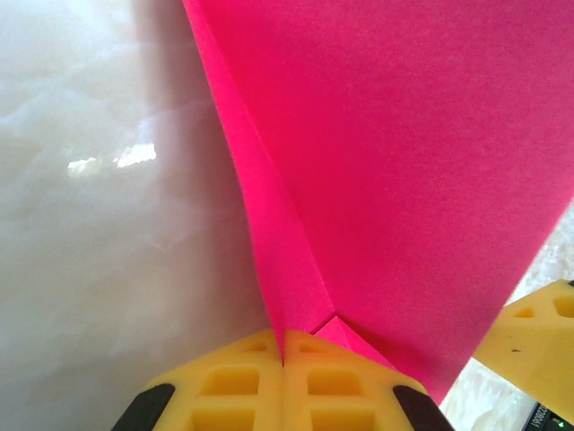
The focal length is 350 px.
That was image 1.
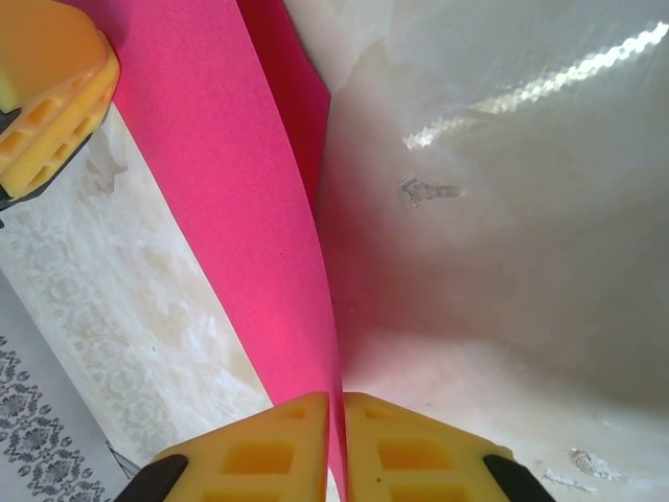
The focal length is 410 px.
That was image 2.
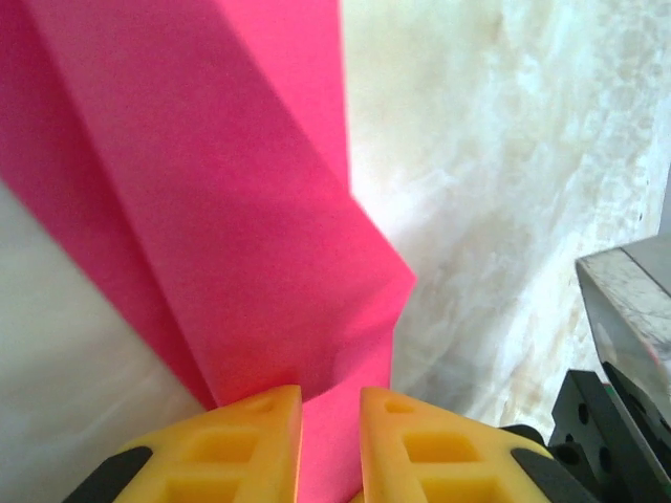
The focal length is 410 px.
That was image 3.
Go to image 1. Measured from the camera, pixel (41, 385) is 2.7 inches away.
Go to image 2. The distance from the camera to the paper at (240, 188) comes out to 4.8 inches.
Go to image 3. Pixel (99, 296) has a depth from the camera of 2.7 inches.
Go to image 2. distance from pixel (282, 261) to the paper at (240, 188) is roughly 1.0 inches
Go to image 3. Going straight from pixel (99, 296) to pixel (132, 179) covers 0.9 inches.
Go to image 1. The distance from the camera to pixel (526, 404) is 11.9 inches.
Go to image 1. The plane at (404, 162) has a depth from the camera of 3.1 inches.
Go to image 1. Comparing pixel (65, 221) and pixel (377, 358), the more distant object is pixel (377, 358).
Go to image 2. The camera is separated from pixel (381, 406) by 3.2 inches.
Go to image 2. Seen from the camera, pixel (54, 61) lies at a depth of 3.8 inches.
